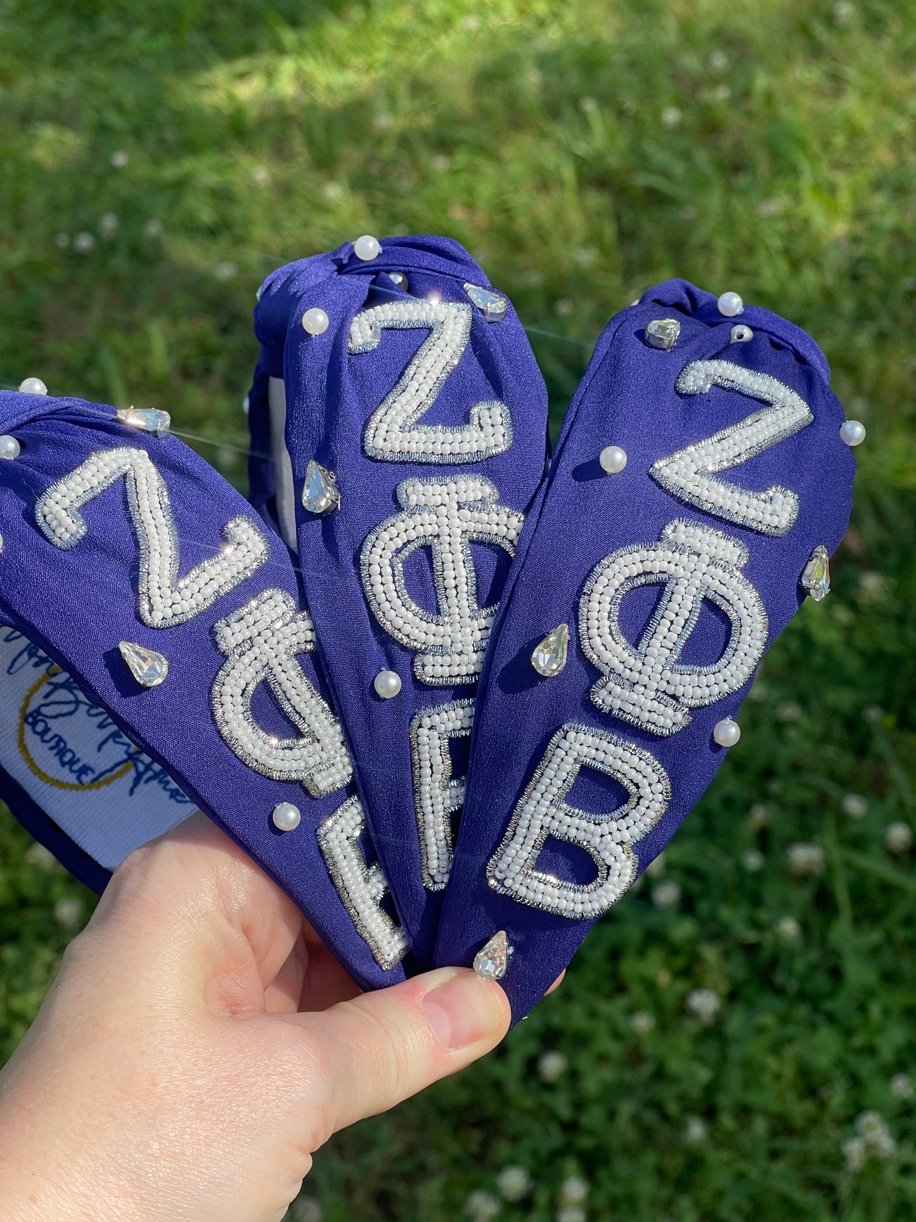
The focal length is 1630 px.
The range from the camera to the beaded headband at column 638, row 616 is 35.7 centimeters.
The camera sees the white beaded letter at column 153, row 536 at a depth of 35.5 centimeters.
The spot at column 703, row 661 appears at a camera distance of 35.8 centimeters.
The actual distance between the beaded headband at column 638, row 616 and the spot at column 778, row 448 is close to 5.1 centimeters.
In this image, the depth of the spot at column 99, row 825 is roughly 43.8 centimeters.
